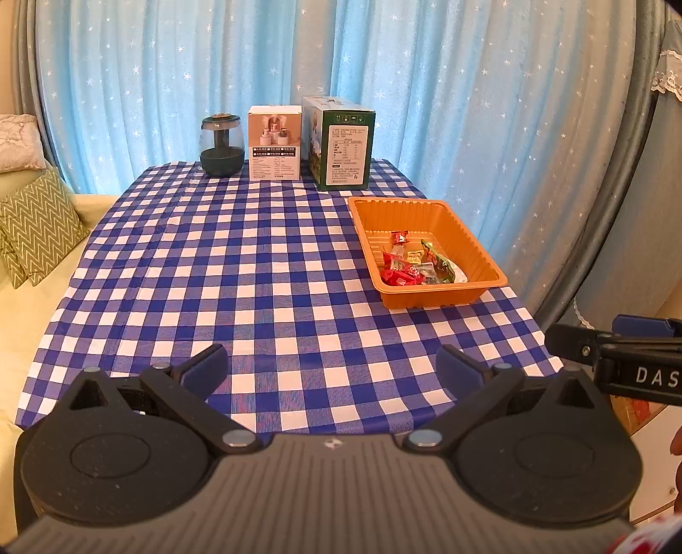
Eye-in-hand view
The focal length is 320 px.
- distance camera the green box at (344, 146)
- 69.9 cm
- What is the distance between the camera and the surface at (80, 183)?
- 113.3 cm
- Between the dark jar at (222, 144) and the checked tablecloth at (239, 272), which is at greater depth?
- the dark jar
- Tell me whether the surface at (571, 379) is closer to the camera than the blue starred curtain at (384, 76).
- yes
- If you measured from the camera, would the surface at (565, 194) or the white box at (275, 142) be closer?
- the white box at (275, 142)
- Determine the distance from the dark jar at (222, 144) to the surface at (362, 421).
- 74.3 cm
